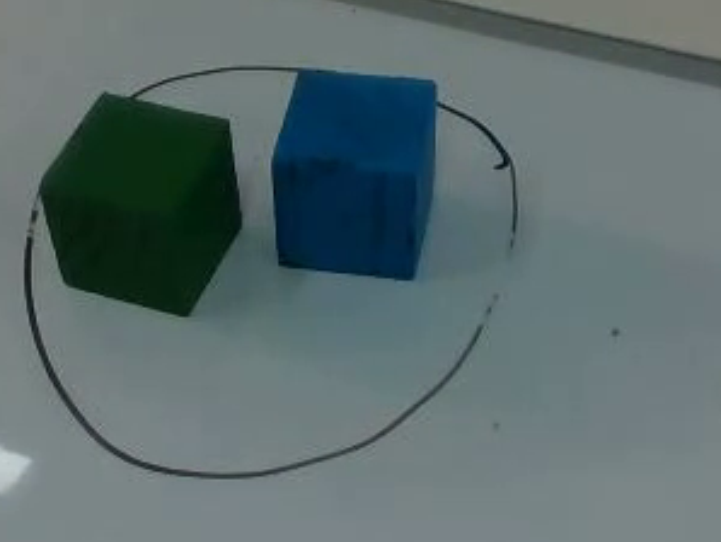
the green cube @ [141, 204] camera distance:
47.5 cm.
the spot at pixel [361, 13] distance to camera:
62.9 cm.
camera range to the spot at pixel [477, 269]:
52.1 cm.
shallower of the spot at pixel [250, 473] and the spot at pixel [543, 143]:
The spot at pixel [250, 473].
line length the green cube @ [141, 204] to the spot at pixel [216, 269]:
5.5 cm.
